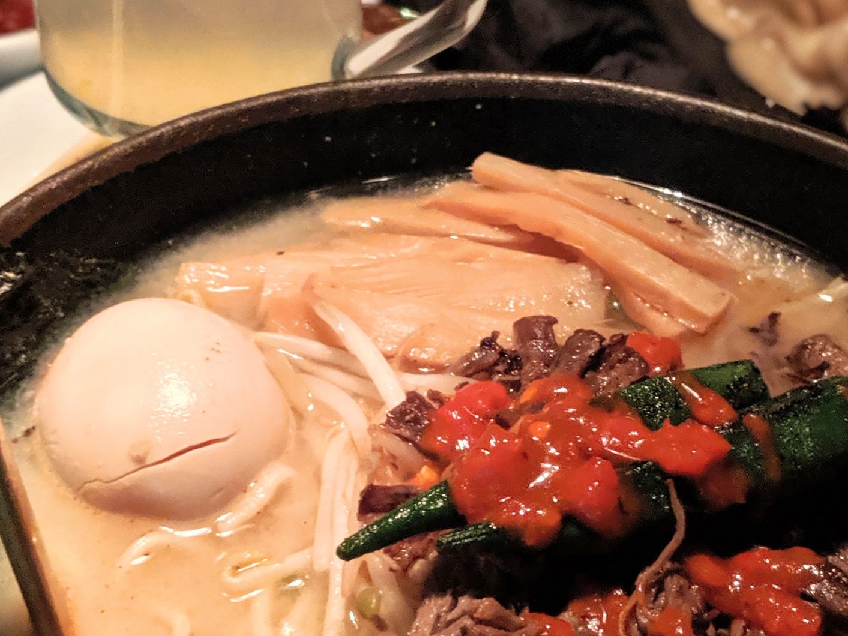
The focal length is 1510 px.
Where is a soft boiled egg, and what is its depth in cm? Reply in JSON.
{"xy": [161, 410], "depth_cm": 25.2}
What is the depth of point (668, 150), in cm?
30.3
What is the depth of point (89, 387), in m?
0.256
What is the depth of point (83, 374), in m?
0.257
